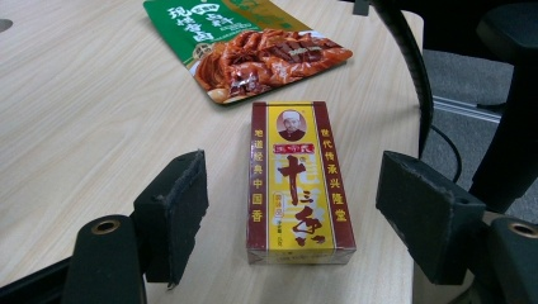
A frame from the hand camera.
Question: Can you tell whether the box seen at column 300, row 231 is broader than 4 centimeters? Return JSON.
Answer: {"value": true}

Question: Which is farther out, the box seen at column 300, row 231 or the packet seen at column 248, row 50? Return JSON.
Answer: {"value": "packet"}

